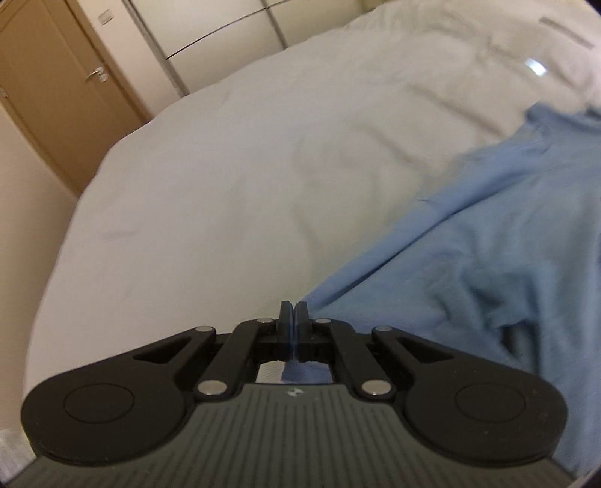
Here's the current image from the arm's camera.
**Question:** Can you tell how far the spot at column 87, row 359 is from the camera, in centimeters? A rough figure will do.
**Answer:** About 27 cm

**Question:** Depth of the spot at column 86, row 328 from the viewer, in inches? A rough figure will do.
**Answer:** About 12 in

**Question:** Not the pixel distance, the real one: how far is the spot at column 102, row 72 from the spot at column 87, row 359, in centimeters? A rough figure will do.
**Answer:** About 180 cm

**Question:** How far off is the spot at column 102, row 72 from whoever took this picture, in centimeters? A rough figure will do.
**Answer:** About 120 cm

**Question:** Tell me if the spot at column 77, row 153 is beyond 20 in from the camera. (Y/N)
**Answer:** Y

